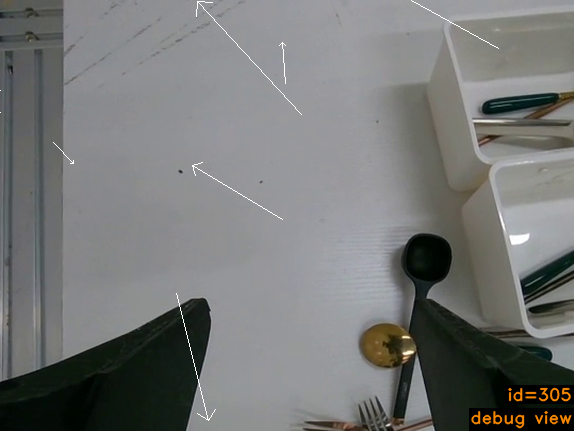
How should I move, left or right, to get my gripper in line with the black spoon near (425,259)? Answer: Right.
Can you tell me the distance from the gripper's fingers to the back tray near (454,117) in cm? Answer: 29.7 centimetres.
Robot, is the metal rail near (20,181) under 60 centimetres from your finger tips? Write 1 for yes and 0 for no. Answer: 1
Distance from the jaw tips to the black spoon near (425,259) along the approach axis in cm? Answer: 16.8 centimetres.
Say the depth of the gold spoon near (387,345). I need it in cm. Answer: 38.4 centimetres.
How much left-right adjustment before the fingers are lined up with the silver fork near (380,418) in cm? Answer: Right by 5.7 centimetres.
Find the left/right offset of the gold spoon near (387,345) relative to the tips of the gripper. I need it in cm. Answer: Right by 6.5 centimetres.
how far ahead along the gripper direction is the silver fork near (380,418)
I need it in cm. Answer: 4.6 centimetres.
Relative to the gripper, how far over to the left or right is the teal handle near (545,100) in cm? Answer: Right by 24.3 centimetres.
